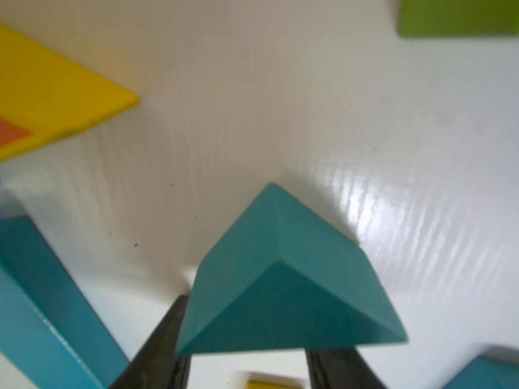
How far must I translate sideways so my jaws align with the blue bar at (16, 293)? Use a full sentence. Seen from the wrist camera, the blue bar at (16, 293) is offset from the fingertips by 0.074 m to the left.
